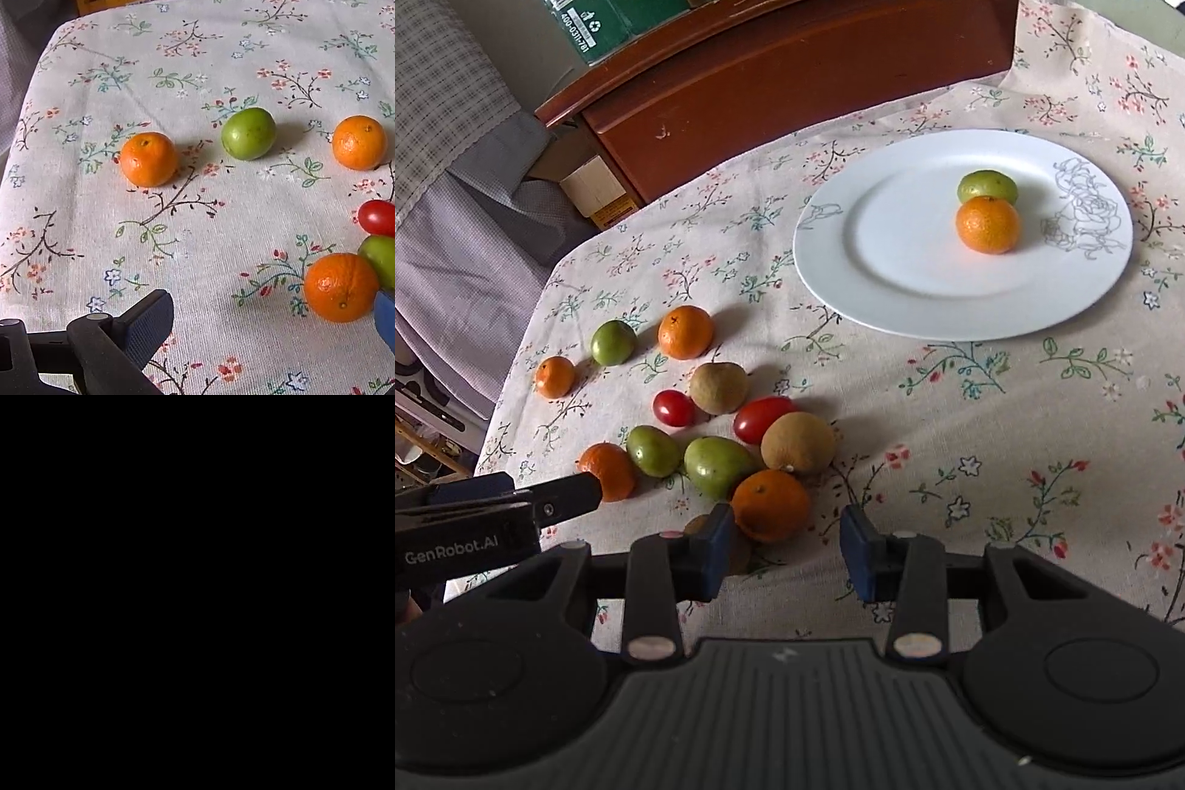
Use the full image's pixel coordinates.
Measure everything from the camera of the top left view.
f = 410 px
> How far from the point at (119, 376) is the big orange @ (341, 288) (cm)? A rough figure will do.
11 centimetres.
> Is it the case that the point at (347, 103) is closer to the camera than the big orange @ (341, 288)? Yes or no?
No.
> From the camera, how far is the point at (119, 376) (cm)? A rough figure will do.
8 centimetres.
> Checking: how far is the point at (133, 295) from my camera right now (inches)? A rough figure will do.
8 inches.
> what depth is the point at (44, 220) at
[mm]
227 millimetres.
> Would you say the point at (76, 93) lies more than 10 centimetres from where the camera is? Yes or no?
Yes.
